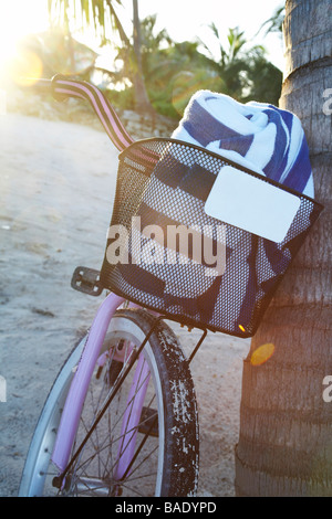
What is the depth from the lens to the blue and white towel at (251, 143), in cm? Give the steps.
Opposite edges: (174, 130), (313, 190)
Real size across the view ≈ 39.2 cm
Size in pixels = √((313 − 174)² + (190 − 130)²) = 151 px
Focal length ≈ 430 px
Distance = focal length × real size ÷ size in pixels = 430 × 39.2 ÷ 151 = 111.6 cm
